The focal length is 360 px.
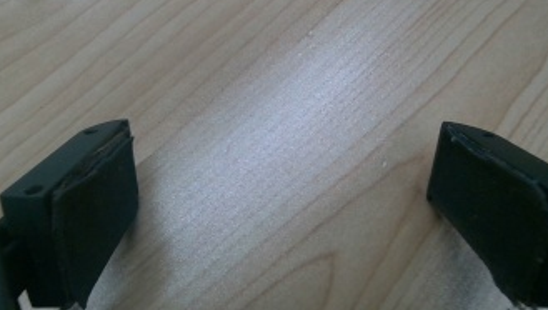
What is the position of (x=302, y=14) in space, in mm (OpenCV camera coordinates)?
(10, -51, 131)

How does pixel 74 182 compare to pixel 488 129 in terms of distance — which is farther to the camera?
pixel 488 129

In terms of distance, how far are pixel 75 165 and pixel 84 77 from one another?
6.0 cm

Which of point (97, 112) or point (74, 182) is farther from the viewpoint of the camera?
point (97, 112)

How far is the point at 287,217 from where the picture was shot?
0.336 feet

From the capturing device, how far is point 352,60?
12.4cm

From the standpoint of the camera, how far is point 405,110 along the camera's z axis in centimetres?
11.8

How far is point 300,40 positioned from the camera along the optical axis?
0.126m

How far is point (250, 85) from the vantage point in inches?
4.65

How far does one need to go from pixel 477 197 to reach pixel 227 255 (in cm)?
6.2

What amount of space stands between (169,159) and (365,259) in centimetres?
6.3

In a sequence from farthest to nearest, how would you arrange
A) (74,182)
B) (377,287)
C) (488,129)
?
(488,129)
(377,287)
(74,182)

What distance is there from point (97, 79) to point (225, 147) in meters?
0.049

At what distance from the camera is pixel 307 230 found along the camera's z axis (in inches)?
3.98

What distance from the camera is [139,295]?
9.2 cm

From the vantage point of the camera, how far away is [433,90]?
0.122m

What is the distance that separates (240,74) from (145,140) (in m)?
0.038

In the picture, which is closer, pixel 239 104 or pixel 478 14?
pixel 239 104

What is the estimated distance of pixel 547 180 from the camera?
0.218 ft

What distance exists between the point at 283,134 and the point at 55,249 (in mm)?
69

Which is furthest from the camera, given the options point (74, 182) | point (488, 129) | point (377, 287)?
point (488, 129)

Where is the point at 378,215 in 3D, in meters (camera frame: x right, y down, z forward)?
(0.030, 0.017, 0.104)

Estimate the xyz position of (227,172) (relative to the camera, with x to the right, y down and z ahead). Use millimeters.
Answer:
(-14, 5, 106)
